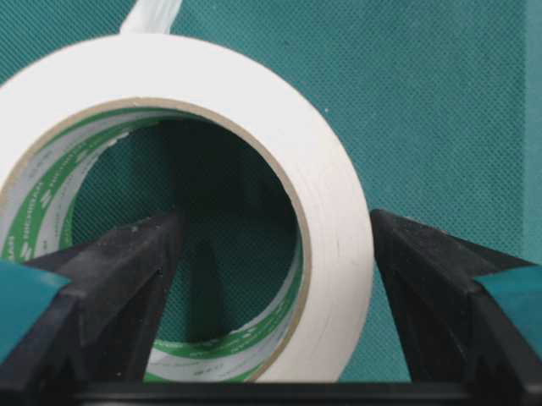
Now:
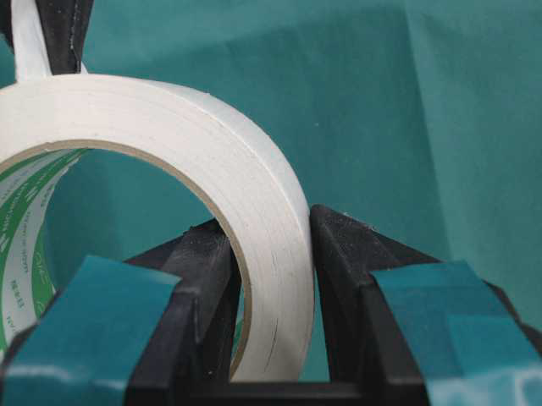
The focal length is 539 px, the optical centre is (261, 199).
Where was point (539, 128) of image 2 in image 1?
out of view
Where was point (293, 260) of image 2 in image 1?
moved
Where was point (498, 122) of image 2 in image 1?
out of view
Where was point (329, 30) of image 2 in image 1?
out of view
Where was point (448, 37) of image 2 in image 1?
out of view
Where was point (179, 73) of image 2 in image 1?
out of view
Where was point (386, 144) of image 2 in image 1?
[463, 153]
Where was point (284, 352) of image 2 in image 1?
moved
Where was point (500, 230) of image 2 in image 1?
out of view
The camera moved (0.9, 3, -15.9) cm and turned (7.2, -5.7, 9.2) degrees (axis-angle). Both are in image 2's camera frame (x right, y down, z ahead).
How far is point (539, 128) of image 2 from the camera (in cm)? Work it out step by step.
Same point in image 1: out of view, so can't triangulate
Depth ≈ 33.7 cm
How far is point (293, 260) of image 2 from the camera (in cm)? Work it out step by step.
Same point in image 1: it moved, so can't triangulate
Depth ≈ 12.3 cm
